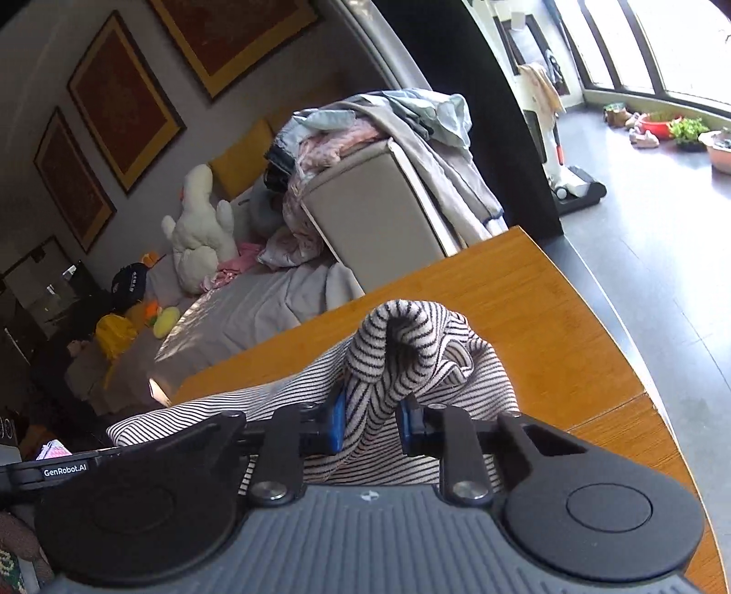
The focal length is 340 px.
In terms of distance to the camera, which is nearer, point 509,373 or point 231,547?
point 231,547

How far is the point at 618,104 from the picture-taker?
1.859 metres

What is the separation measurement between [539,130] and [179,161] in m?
1.830

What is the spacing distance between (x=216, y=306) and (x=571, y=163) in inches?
81.56

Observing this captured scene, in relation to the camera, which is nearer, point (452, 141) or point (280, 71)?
point (452, 141)

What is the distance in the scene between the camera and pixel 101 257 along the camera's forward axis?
2.064m

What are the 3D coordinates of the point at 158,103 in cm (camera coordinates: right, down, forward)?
(-115.9, -113.7, 135.0)

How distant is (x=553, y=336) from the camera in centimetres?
22.3

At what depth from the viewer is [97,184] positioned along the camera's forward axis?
1.690 metres

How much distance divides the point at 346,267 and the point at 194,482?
29.56 inches

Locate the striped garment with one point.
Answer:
(410,338)

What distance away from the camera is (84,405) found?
1.709 m

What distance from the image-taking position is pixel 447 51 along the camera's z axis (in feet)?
2.762

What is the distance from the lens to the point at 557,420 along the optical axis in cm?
17.3

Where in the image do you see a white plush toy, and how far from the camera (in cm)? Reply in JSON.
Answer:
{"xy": [200, 228], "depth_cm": 138.2}

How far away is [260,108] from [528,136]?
3.878ft

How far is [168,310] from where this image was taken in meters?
1.455

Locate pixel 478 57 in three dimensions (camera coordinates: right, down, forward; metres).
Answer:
(0.359, -0.830, 0.852)

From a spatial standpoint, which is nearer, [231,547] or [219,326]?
[231,547]
